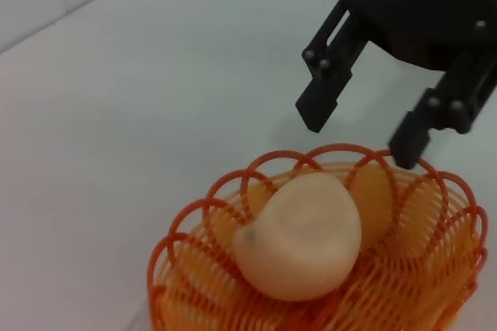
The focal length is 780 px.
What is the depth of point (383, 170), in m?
0.42
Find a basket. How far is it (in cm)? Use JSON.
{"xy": [432, 293], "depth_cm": 37.3}
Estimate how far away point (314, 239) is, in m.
0.36
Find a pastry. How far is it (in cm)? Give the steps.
Pixel: (299, 238)
Edges: (254, 287), (352, 198)
Size in pixels = √((352 − 254)² + (287 − 198)²) = 132 px
Physical size ≈ 6.7 cm
Distance from the camera = focal length × physical size ÷ size in pixels = 780 × 6.7 ÷ 132 = 39.6 cm
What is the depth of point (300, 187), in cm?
39.2
